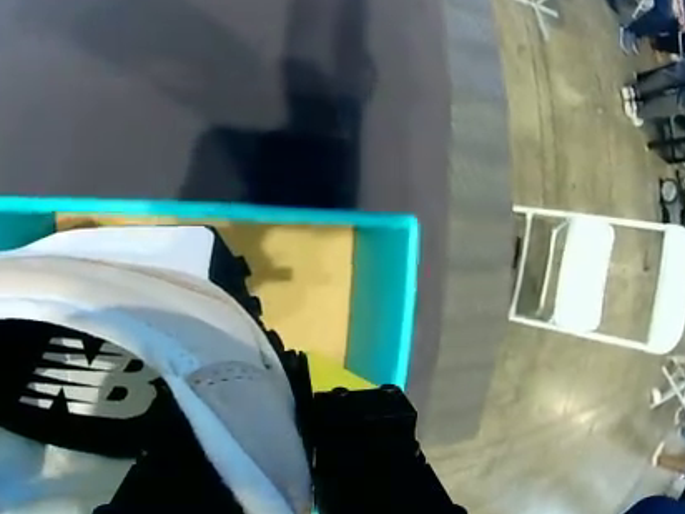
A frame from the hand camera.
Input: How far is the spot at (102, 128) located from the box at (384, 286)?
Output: 14.0 inches
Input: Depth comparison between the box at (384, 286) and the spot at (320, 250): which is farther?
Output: The spot at (320, 250) is more distant.
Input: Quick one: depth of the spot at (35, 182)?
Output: 11.6 inches, roughly.
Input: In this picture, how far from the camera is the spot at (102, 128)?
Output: Depth: 12.4 inches.
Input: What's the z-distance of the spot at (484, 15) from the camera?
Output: I'd say 17.3 inches.
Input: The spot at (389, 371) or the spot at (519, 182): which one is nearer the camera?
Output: The spot at (389, 371), by the look of it.
